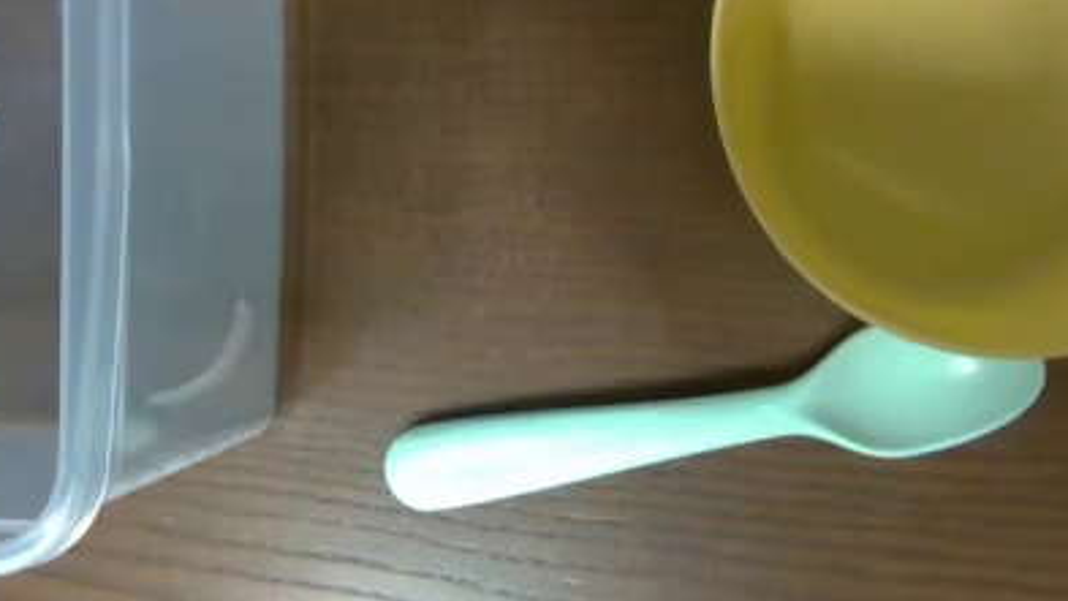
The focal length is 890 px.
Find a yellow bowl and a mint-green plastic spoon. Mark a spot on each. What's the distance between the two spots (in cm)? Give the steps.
Yellow bowl: at (1034, 107), depth ~ 20.8 cm
Mint-green plastic spoon: at (892, 401), depth ~ 21.1 cm
Offset across the image ~ 7.7 cm
Depth offset = 21.1 - 20.8 = 0.3 cm
Straight-line distance = sqrt(offset across the image**2 + depth offset**2) = sqrt(7.7**2 + 0.3**2) = 7.7 cm
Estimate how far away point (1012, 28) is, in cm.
20.7
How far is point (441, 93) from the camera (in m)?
0.223
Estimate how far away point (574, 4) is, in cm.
21.8
